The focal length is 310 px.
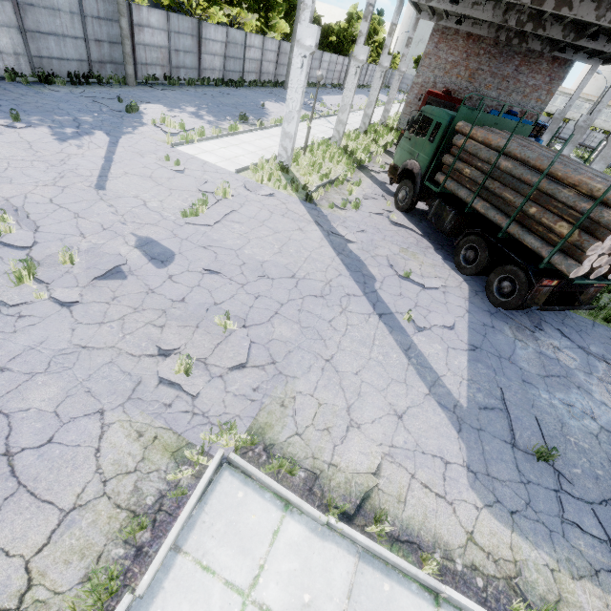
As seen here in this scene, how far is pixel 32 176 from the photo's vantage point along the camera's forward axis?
27.6 ft

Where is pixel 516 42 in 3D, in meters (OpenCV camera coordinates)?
(15.41, -19.17, 22.27)

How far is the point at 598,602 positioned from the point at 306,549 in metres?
3.75

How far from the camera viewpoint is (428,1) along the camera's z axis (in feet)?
59.4

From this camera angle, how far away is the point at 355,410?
17.1 ft

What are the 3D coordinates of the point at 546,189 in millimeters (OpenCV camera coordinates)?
(5742, -2763, 7277)

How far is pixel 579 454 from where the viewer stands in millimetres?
5590

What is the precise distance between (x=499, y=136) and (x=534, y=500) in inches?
368

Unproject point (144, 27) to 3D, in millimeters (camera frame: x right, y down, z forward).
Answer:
(-9783, -16924, 18578)

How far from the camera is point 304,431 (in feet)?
15.5

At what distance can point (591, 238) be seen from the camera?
652 cm

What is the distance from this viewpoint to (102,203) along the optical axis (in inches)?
322

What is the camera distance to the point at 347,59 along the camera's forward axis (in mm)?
47750

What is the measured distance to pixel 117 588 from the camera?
3.00 metres

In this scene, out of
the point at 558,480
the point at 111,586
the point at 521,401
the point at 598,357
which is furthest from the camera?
the point at 598,357

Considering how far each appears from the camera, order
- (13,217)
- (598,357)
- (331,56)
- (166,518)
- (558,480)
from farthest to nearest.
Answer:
(331,56)
(598,357)
(13,217)
(558,480)
(166,518)

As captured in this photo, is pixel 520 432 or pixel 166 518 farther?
pixel 520 432

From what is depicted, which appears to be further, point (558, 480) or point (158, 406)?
point (558, 480)

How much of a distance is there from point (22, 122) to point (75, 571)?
14.2 m

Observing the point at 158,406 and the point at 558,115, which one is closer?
the point at 158,406

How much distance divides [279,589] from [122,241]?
7.24 meters

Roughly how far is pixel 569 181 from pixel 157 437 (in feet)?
31.3

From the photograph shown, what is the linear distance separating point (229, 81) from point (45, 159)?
23.1 metres
